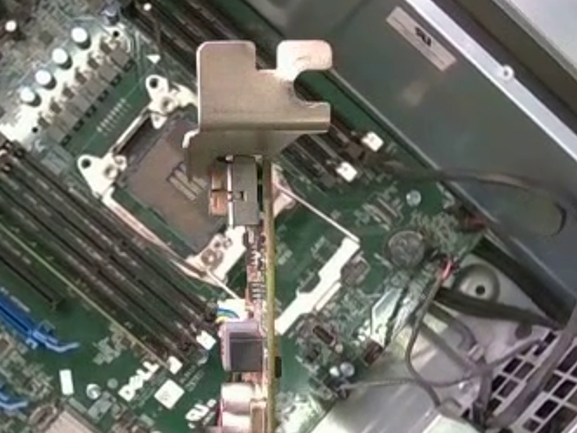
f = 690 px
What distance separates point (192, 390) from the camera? That's 36.8 cm.
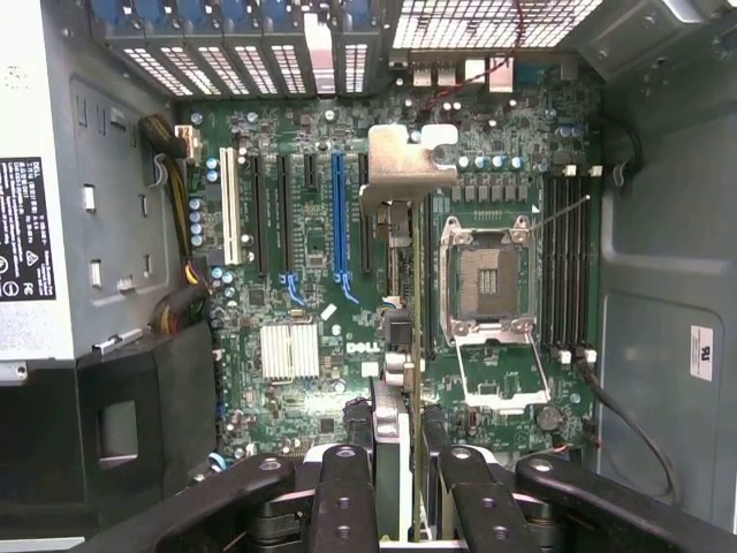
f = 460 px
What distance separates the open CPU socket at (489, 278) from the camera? That's 35.7 cm.
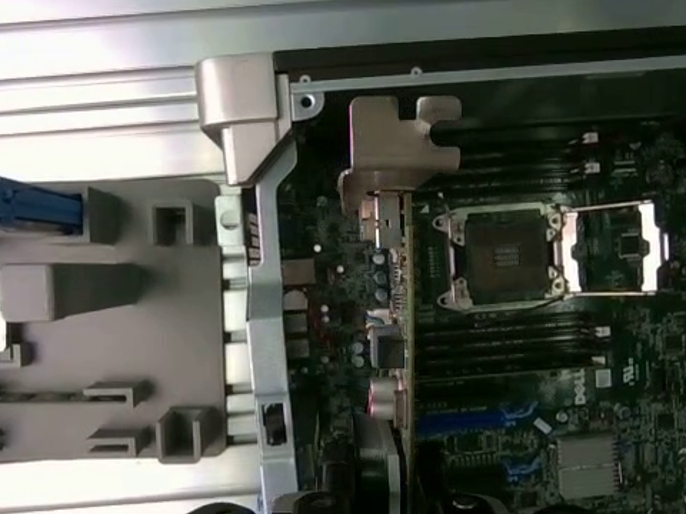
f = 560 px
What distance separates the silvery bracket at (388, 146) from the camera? That's 13.6 cm.
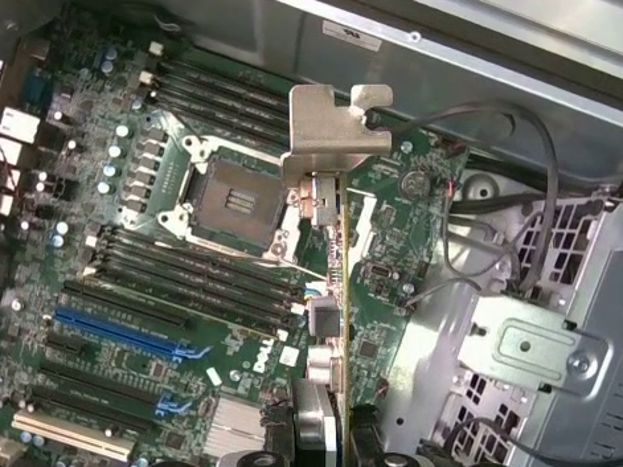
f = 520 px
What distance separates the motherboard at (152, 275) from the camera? That's 36.3 cm.
